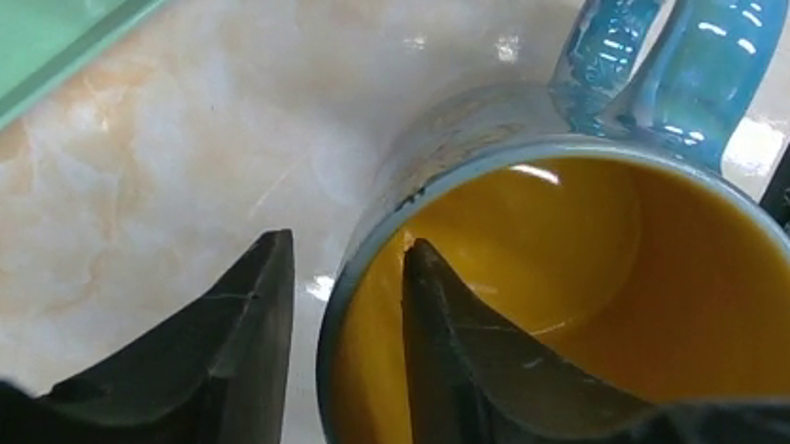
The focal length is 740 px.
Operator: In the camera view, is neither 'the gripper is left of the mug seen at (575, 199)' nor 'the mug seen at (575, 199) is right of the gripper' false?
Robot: yes
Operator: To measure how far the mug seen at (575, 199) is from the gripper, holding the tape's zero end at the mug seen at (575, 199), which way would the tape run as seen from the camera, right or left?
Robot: left
